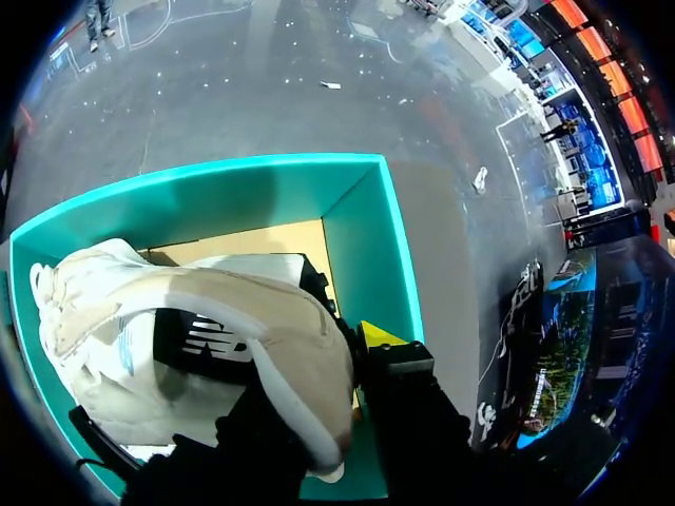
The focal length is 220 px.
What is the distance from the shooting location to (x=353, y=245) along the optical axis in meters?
0.197

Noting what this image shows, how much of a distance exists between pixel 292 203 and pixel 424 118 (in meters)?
1.833

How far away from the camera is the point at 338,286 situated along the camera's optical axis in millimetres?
245

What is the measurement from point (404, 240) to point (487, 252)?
1.888 meters

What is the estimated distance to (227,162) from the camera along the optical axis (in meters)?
0.106

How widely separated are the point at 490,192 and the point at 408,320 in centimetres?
222.1

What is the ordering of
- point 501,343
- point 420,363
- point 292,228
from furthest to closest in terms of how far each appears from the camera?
1. point 501,343
2. point 292,228
3. point 420,363

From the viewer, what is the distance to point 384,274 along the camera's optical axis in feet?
0.520

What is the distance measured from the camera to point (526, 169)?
2535mm

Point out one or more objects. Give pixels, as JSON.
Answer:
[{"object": "raised shoe", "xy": [200, 349]}]

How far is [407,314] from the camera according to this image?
0.139 meters

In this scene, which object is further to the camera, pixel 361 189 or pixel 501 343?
pixel 501 343

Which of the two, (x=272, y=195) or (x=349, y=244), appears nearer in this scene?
(x=272, y=195)

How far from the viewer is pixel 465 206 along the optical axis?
5.112ft

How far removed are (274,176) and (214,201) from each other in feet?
0.166

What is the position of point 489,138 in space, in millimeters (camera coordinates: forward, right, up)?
(2052, 1771, 1257)

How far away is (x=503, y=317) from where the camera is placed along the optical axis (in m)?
1.629

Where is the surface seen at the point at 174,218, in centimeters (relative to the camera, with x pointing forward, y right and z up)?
(13.9, -13.2, 1.9)
